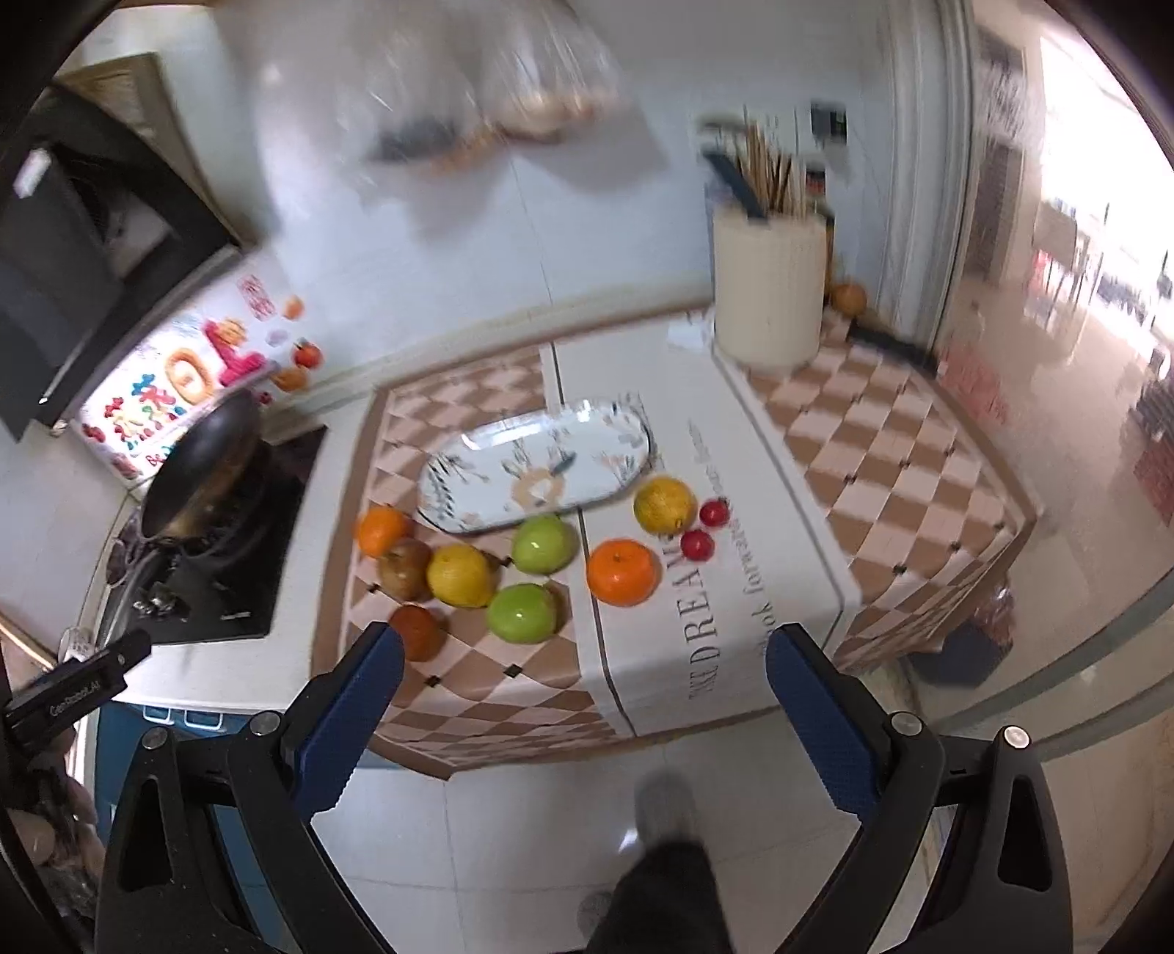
### Does the yellow fruit at <666, 505> measure less than 2.5 centimetres from side to side? Reply YES or NO.
NO

### Can you tell how far the yellow fruit at <666, 505> is from the camera? Answer in centimetres. Roughly is fine.
42

### Check whether the width of the orange at <621, 568> is under 2.9 centimetres. Reply YES or NO.
NO

### Which one's nearer, the oval floral plate or the orange at <621, 568>?
orange

